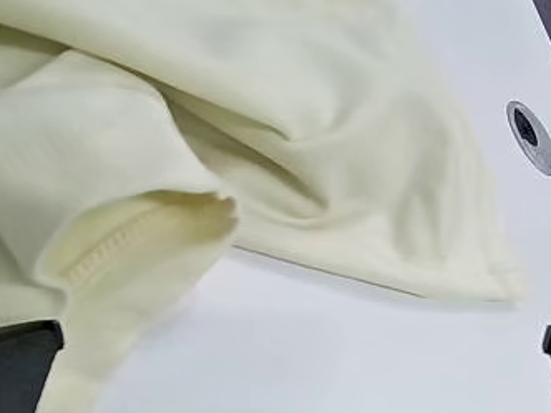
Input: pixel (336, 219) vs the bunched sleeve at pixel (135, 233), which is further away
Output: pixel (336, 219)
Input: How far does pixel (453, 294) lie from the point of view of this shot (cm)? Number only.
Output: 21
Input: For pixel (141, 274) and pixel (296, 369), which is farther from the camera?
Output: pixel (296, 369)
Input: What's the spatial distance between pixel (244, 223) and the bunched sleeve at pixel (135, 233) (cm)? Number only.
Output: 4
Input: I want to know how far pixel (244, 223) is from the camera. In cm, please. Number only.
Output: 16
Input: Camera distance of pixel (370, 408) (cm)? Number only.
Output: 16
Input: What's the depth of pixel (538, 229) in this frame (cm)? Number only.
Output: 31
